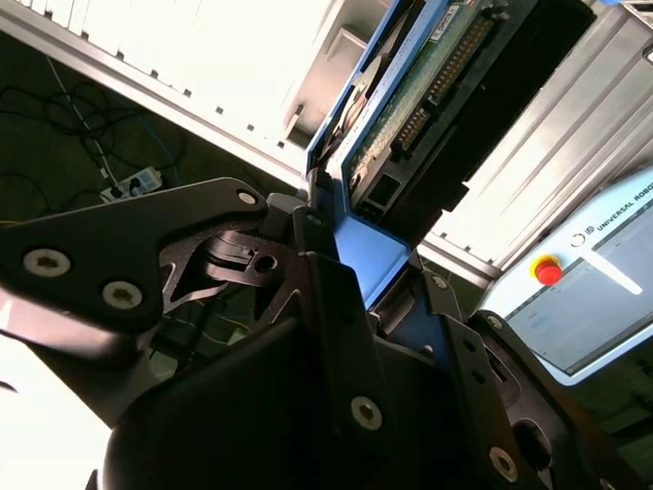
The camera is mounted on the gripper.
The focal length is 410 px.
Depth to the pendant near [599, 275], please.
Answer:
Approximately 51.6 cm.
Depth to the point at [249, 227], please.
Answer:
Approximately 10.6 cm.
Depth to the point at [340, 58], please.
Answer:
Approximately 42.2 cm.
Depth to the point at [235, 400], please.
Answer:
Approximately 6.4 cm.
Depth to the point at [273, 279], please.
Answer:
Approximately 11.5 cm.
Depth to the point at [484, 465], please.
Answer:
Approximately 6.9 cm.
